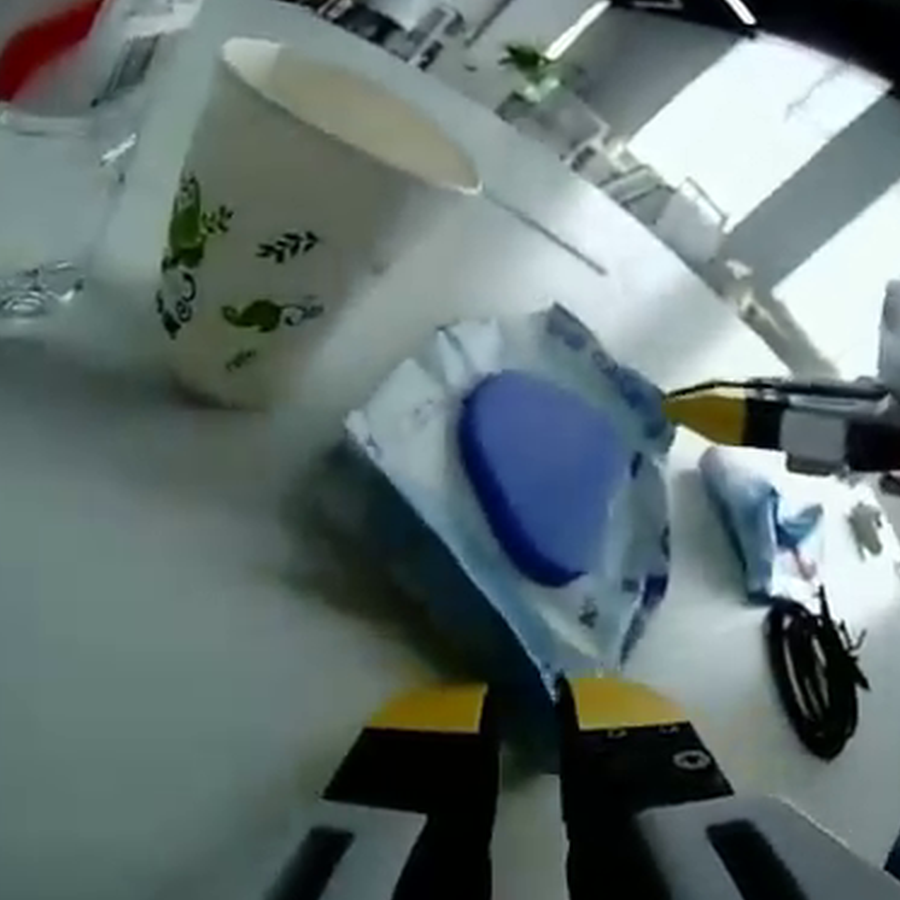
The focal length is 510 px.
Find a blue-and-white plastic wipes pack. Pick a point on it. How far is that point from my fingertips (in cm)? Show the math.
Where the fingertips would meet: pixel (500, 658), depth ≈ 12.4 cm
Blue-and-white plastic wipes pack: pixel (524, 483), depth ≈ 16.9 cm
Ahead = object depth - fingertip depth = 16.9 - 12.4 = 4.5 cm
Right of the fingertips ≈ 0.7 cm
Down from the fingertips ≈ -4.3 cm
Distance = sqrt(ahead^2 + right^2 + down^2) = sqrt(4.5^2 + 0.7^2 + (-4.3)^2) = 6.3 cm
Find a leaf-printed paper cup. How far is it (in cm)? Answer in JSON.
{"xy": [283, 230], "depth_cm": 8.6}
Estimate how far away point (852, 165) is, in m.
2.19
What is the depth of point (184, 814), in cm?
6.3
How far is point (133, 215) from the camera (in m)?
0.13
